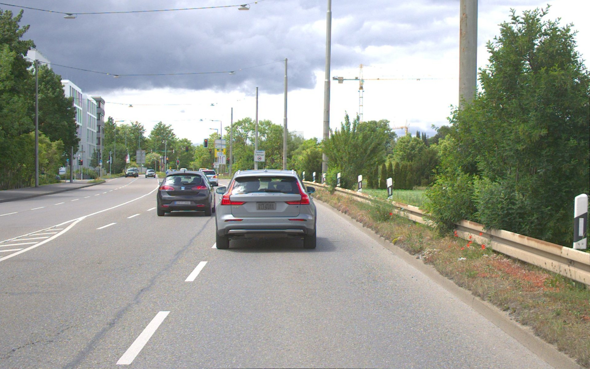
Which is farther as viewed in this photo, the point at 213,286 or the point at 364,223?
the point at 364,223

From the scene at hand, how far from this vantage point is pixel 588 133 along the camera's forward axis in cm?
1340

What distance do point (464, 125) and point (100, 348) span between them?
9.48 m

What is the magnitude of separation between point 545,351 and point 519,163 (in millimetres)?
5972

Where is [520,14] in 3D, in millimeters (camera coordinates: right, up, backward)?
(2969, 2152, -13747)

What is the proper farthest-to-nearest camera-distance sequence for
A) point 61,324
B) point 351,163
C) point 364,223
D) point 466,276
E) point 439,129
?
point 351,163 → point 364,223 → point 439,129 → point 466,276 → point 61,324

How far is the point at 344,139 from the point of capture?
42595mm

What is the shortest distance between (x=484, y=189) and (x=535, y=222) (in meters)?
0.93

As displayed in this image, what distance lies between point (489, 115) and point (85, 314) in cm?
631

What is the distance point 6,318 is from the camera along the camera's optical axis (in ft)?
34.7

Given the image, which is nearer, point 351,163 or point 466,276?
point 466,276

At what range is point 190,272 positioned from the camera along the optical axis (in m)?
15.4

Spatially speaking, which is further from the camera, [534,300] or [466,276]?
[466,276]

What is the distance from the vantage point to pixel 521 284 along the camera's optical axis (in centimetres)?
1157

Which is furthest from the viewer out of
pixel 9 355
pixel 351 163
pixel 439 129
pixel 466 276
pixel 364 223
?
pixel 351 163

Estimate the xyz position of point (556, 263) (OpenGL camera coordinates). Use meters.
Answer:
(2.87, -0.90, -11.45)

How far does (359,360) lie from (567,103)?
20.2ft

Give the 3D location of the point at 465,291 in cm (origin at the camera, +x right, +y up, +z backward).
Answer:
(201, -128, -1229)

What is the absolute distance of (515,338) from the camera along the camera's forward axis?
31.3 ft

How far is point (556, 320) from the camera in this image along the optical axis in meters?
9.14

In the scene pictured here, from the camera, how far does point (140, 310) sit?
444 inches

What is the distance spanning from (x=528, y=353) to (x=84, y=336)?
3918 mm

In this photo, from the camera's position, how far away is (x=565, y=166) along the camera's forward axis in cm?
1337
